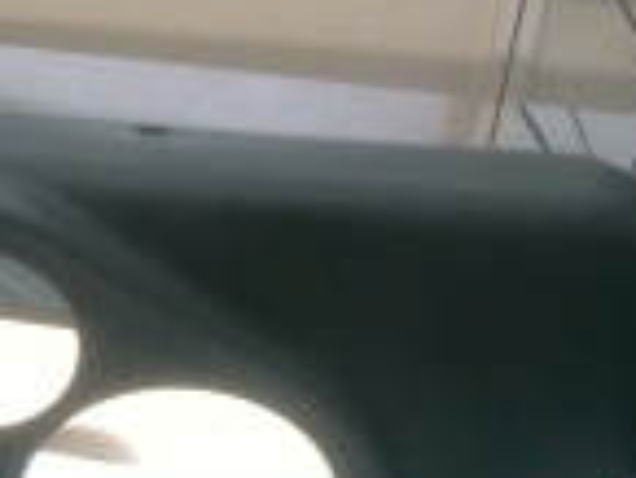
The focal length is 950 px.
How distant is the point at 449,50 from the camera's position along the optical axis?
1.550 m

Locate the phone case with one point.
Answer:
(247, 431)

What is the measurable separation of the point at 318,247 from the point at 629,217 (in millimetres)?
26

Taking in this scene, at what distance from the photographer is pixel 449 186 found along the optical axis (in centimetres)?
8.0

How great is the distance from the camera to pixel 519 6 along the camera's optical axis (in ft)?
4.895

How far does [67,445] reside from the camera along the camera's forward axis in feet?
1.117

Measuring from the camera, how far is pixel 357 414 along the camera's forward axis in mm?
82

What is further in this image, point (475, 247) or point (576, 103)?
point (576, 103)

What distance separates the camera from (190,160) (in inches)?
3.01

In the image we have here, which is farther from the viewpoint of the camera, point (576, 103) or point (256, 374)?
point (576, 103)

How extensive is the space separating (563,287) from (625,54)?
1.514m

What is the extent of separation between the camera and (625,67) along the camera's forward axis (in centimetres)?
152.1

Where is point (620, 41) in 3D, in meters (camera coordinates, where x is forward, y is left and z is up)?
(1.502, -0.433, 0.292)

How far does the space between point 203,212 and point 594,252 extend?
0.104 ft

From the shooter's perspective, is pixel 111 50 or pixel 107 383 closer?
pixel 107 383

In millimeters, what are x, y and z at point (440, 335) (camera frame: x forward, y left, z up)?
(82, -9, -8)

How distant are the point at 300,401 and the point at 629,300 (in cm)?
2.8

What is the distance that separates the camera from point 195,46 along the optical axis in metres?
1.555
